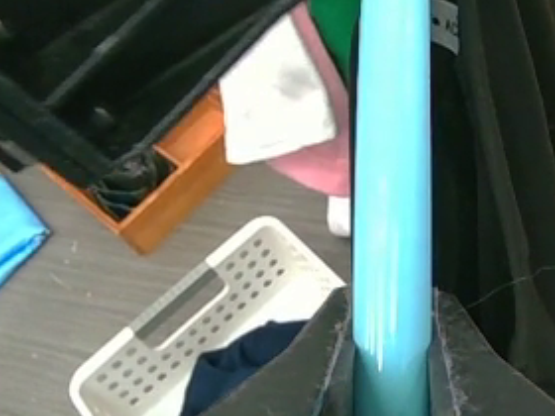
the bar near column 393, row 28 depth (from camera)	12.8 cm
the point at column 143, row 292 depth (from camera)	76.7 cm
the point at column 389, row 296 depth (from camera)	11.3 cm
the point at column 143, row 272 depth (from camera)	78.2 cm
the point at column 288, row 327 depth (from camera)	64.1 cm
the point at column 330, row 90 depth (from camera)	36.5 cm
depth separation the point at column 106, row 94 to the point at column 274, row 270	51.0 cm
